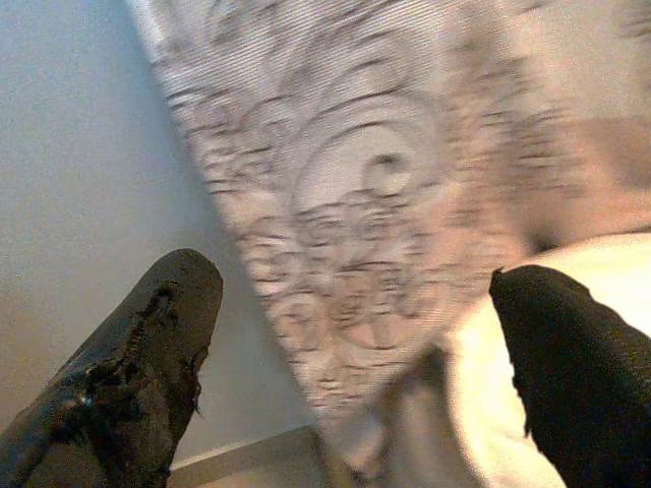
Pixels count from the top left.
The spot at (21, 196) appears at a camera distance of 14.0 inches.
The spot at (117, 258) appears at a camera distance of 16.5 inches.
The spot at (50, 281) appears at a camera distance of 16.2 inches.
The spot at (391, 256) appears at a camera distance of 7.9 inches.
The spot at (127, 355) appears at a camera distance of 2.5 inches.
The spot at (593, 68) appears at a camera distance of 9.4 inches.
